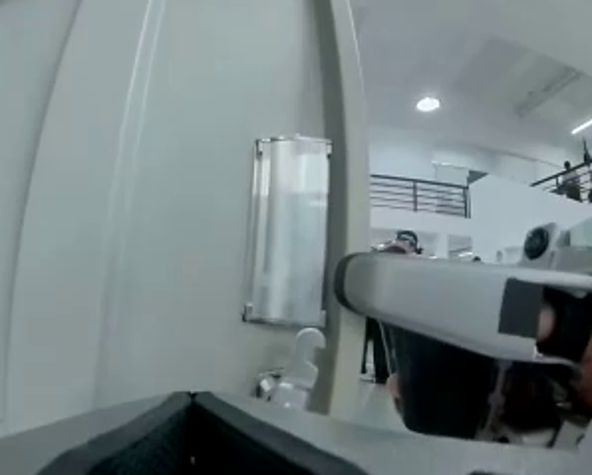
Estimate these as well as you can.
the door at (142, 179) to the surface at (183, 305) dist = 6.7 centimetres
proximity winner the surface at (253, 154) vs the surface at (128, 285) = the surface at (128, 285)
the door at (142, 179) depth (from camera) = 13.5 centimetres
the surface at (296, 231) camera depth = 14.8 centimetres
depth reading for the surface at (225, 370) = 13.8 centimetres
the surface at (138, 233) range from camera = 13.2 centimetres
